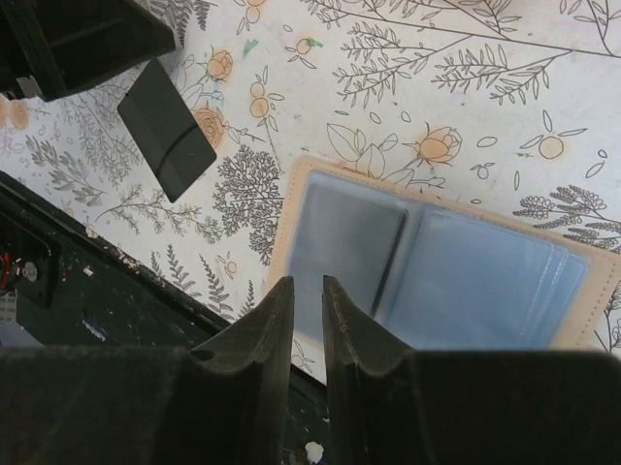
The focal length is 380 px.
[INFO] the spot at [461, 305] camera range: 17.8 cm.
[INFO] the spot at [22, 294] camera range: 37.5 cm.
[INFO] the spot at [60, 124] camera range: 31.0 cm.
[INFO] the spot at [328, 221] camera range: 20.2 cm.
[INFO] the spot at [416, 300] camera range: 18.8 cm.
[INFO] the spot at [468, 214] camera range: 18.1 cm.
